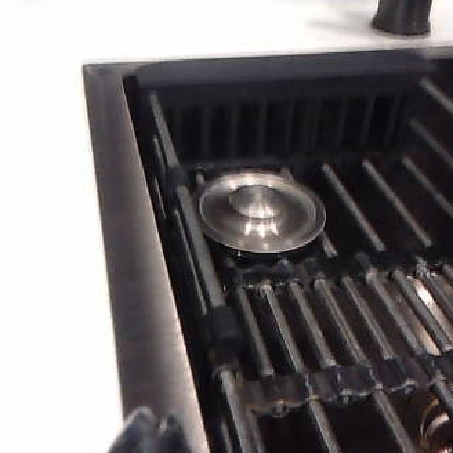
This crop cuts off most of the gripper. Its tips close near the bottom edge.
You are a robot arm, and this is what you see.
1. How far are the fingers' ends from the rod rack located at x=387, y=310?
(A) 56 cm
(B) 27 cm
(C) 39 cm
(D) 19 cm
B
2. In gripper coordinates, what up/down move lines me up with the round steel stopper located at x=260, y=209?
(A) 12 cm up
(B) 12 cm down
B
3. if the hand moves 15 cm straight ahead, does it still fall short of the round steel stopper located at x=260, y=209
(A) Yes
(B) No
A
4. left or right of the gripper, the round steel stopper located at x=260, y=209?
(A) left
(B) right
B
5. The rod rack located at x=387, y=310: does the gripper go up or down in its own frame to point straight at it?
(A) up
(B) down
B
